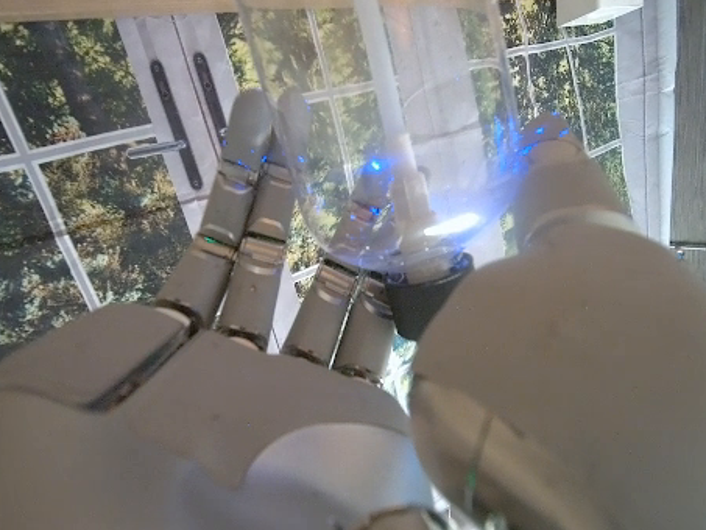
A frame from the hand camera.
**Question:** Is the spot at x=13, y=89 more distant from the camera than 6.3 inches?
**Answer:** yes

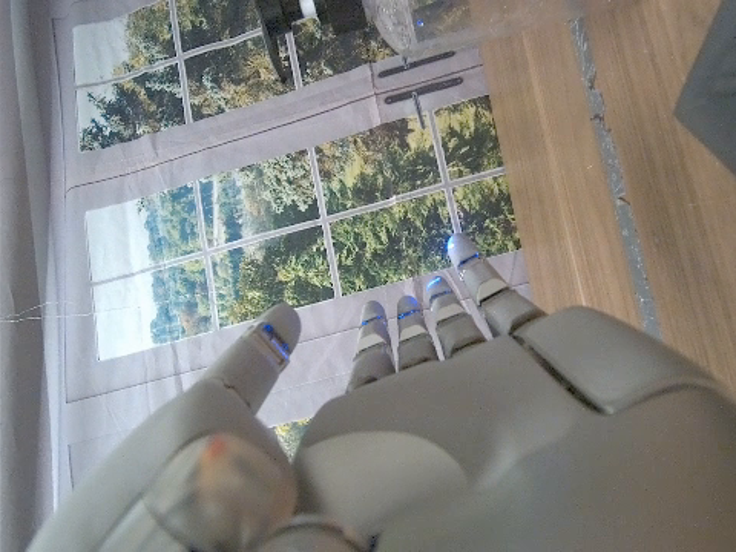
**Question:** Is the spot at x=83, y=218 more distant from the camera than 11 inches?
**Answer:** yes

